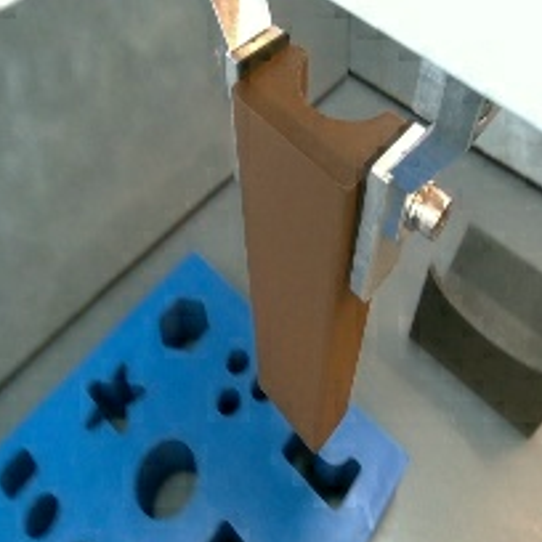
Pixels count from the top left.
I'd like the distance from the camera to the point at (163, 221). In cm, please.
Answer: Estimated at 46.3cm.
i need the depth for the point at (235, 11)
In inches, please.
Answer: 5.1in.
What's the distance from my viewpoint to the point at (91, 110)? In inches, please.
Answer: Its depth is about 16.6in.
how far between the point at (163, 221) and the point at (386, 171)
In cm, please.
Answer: Roughly 38.5cm.
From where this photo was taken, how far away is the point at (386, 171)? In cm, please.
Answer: Roughly 10.8cm.
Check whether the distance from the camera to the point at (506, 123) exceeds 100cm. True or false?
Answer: False.
